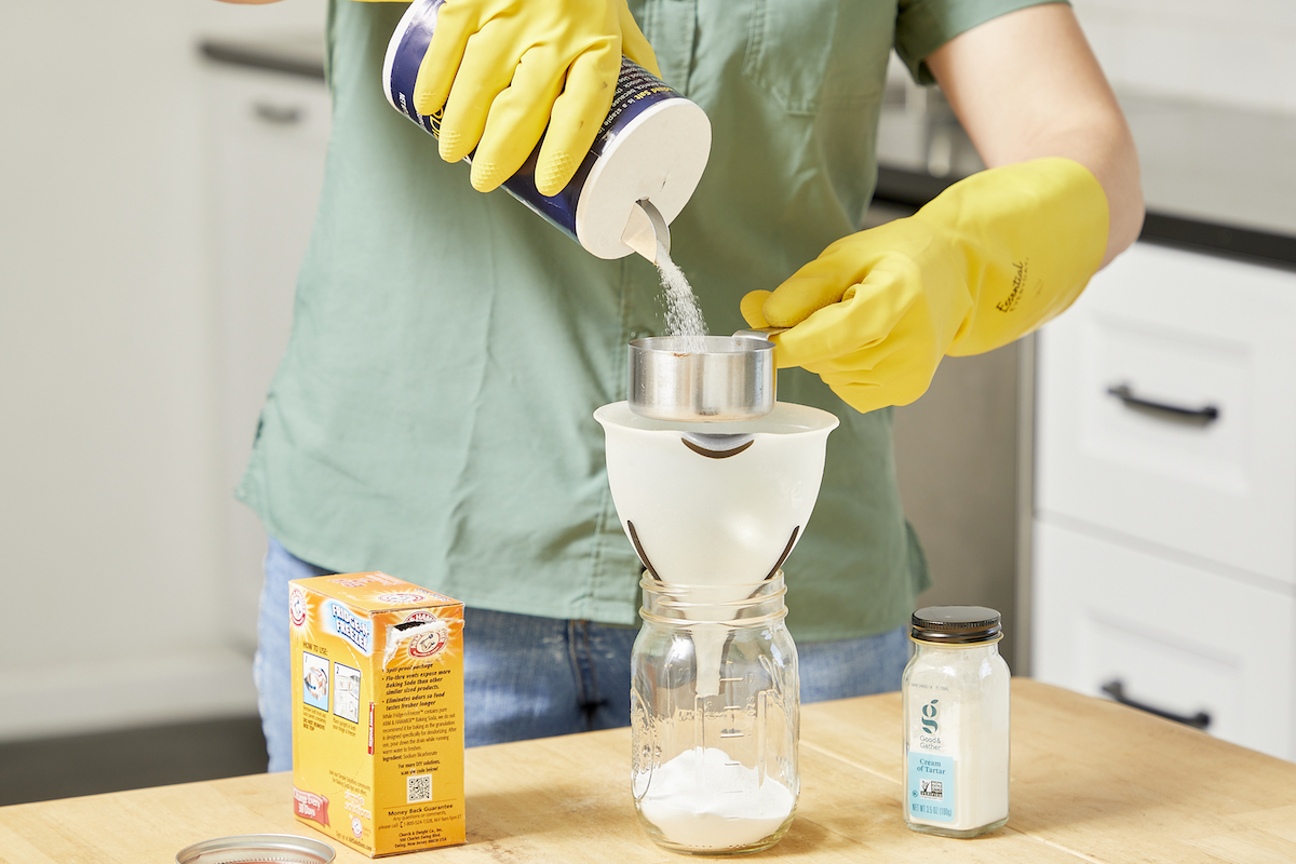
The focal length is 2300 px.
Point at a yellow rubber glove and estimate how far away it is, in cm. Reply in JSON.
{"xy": [939, 283], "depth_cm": 115.2}
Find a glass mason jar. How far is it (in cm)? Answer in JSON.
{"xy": [714, 716], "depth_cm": 109.4}
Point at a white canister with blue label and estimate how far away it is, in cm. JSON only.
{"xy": [955, 723], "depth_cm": 106.7}
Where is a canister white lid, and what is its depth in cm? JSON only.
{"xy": [643, 174], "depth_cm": 106.1}
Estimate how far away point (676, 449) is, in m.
1.03
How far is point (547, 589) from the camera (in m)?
1.27
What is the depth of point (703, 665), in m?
1.09
